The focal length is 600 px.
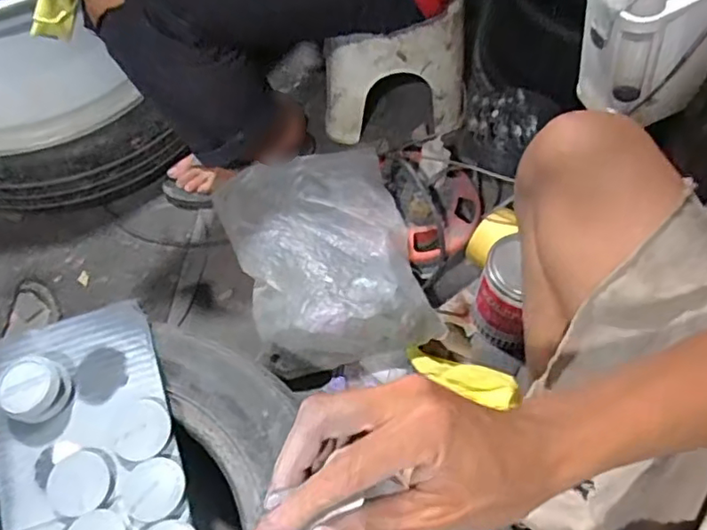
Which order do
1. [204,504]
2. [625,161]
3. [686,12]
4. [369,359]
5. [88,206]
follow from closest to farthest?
1. [625,161]
2. [686,12]
3. [204,504]
4. [369,359]
5. [88,206]

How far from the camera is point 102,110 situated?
859 mm

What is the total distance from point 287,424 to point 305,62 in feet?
2.469

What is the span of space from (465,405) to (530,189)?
247 millimetres

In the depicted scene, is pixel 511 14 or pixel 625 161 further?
pixel 511 14

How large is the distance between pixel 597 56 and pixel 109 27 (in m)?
0.507

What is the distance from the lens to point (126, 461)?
58.2cm

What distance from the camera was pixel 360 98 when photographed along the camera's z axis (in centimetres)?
93.1

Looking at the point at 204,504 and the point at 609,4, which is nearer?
the point at 609,4

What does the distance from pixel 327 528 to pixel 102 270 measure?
0.736 m

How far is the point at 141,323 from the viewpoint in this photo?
0.646 metres

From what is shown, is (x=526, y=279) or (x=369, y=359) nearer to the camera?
(x=526, y=279)

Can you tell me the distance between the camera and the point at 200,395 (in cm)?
62.1

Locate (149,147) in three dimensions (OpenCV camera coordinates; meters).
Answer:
(-0.313, -0.181, 0.919)

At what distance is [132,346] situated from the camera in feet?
2.082

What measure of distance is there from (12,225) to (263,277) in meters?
0.469

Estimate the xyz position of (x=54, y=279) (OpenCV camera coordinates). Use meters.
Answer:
(-0.444, 0.022, 0.888)

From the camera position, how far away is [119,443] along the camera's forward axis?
0.586m

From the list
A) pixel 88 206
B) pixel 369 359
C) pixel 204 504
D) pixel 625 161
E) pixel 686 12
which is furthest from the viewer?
pixel 88 206

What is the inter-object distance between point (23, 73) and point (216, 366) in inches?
19.50

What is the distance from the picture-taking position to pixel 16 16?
2.373ft

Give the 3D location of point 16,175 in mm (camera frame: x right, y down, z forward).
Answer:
(-493, -131, 874)

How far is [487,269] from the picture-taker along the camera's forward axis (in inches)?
30.55
